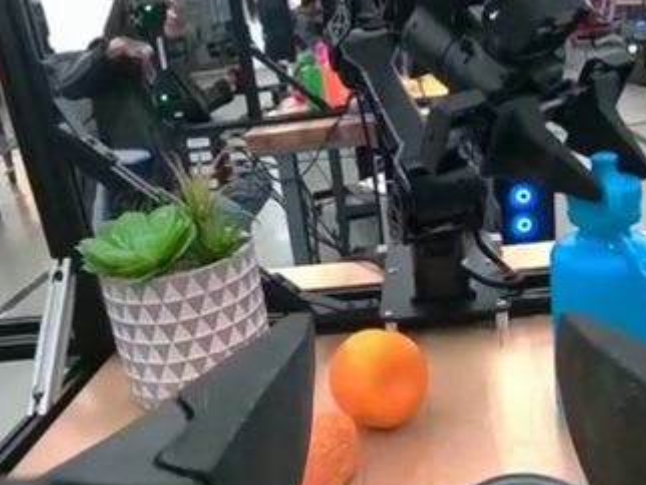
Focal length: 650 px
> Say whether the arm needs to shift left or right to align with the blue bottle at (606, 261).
Right
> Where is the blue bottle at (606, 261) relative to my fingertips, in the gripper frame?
Right by 5.2 in, down by 4.3 in, forward by 11.1 in
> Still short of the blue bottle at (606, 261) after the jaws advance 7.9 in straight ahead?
Yes
